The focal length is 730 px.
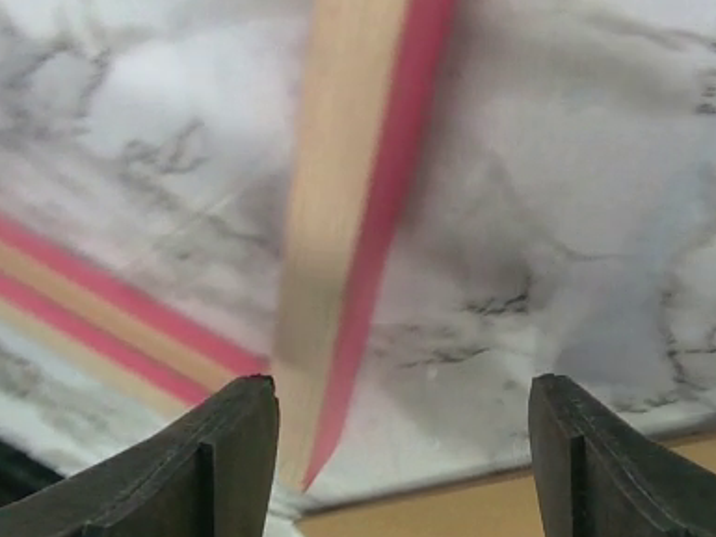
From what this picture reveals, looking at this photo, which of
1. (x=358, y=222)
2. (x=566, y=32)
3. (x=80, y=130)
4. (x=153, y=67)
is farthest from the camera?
(x=80, y=130)

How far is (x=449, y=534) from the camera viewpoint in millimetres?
202

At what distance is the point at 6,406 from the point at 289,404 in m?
0.197

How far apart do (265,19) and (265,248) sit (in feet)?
0.182

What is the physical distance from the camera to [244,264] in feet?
0.595

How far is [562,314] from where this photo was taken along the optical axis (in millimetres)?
141

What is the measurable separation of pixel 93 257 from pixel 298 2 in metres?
0.113

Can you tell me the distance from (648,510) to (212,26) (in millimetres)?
116

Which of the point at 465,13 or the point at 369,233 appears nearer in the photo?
the point at 465,13

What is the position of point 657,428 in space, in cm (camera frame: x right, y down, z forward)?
(6.2, 3.3, 14.5)

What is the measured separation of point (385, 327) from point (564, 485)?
7.0 centimetres

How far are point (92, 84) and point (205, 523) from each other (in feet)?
0.363

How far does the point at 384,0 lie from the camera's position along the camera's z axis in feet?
0.350

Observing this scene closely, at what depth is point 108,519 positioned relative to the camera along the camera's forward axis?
7.8cm

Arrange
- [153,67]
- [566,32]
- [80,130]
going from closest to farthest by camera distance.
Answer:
1. [566,32]
2. [153,67]
3. [80,130]

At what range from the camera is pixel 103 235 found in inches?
8.06

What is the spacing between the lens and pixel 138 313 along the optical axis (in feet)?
0.683

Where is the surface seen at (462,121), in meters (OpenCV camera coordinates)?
(0.018, -0.026, 0.128)

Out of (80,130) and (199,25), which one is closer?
(199,25)

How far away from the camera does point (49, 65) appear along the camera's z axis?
0.574 feet

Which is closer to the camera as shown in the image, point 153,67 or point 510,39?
point 510,39

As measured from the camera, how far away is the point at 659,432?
14.6cm

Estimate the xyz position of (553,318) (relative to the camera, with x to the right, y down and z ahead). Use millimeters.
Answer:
(39, 10, 143)
